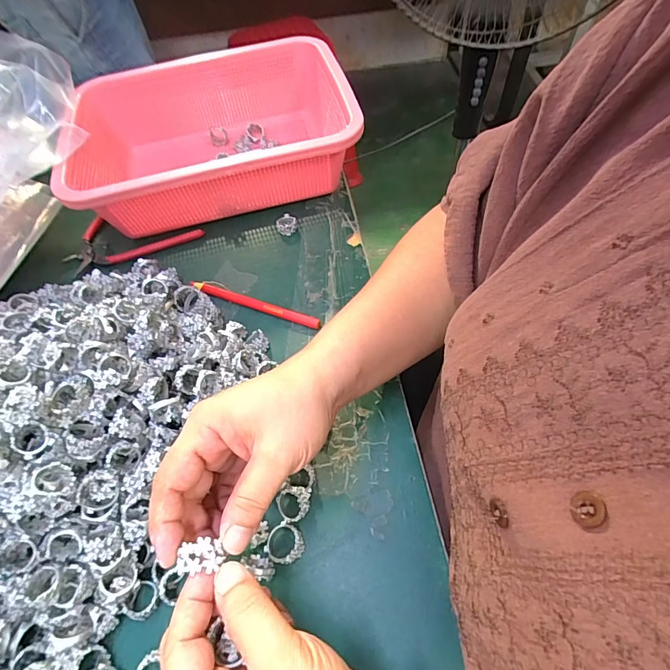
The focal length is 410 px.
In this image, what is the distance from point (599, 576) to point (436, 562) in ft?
0.464

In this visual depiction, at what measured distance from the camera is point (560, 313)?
178mm

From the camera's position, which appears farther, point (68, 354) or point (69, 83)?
point (69, 83)

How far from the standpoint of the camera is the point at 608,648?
0.449 ft

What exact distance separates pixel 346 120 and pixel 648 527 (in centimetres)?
39.4

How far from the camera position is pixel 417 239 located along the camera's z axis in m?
0.316

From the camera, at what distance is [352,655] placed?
0.820 ft

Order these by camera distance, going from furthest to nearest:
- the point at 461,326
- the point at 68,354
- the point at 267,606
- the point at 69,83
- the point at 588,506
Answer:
the point at 69,83, the point at 68,354, the point at 461,326, the point at 267,606, the point at 588,506

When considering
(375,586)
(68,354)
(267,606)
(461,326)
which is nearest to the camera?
(267,606)

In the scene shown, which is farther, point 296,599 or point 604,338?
point 296,599

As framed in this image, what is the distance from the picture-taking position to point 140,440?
0.296 m

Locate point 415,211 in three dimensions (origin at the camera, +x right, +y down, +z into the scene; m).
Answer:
(0.291, -0.447, 1.480)

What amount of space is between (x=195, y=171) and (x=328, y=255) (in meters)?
0.146

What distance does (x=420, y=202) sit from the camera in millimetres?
1659

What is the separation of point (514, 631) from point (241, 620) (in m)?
0.117

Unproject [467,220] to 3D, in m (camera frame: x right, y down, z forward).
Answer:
(0.088, -0.076, 0.272)

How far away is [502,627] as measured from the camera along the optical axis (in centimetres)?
17.7

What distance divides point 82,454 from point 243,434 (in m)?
0.140

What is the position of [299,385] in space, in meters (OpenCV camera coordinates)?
(-0.020, 0.028, 0.228)

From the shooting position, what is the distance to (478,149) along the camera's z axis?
0.278m

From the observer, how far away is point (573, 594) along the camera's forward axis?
0.489ft

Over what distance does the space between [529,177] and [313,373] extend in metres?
0.157

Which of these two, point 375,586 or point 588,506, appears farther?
point 375,586
